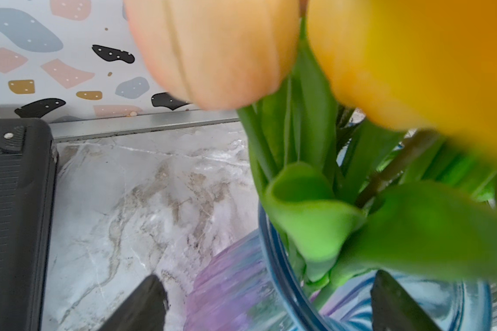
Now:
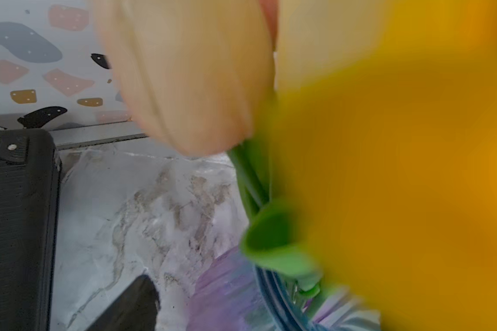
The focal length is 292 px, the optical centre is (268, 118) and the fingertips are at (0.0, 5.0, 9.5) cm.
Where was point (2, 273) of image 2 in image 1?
out of view
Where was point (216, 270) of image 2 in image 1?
[215, 266]
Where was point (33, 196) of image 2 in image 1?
[29, 185]
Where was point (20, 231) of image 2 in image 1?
[14, 222]
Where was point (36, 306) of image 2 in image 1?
[29, 300]
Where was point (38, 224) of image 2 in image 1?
[33, 215]
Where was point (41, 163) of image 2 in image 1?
[38, 152]
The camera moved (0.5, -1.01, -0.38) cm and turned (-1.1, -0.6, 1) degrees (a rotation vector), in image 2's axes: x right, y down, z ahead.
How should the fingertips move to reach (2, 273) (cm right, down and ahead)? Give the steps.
Match in image 1: out of view, so can't triangulate
Depth by eye ≈ 20.2 cm
Right of the camera ≈ -18.6 cm
Down from the camera ≈ 10.0 cm
From the fingertips = (right, down, depth) − fingertips = (-18.6, 10.0, 20.2) − (0.0, 5.0, 9.5) = (-18.6, 5.0, 10.7) cm
Would the fingertips close on that exact spot? no
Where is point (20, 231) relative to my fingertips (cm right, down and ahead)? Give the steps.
Match in image 1: (14, 222)
Lens distortion: small
Corrected for the turn = (14, 222) rotated by (1.1, 0.6, -1) degrees = (23, 219)
Parallax in y = 219 − 231 = -12 px
Pixels from centre = 219 − 118 = 101 px
Depth = (focal length × move down − pixels from centre × move ahead) / parallax = (292 × (-1.01) − 101 × (-0.38)) / (-12) = (-294.92 − (-38.38)) / (-12) = -256.54 / (-12) = 21.4 cm
Right of the camera ≈ -18.3 cm
Down from the camera ≈ 7.8 cm
From the fingertips = (right, down, depth) − fingertips = (-18.3, 7.8, 21.4) − (0.0, 5.0, 9.5) = (-18.3, 2.8, 11.9) cm
Would the fingertips close on that exact spot? no
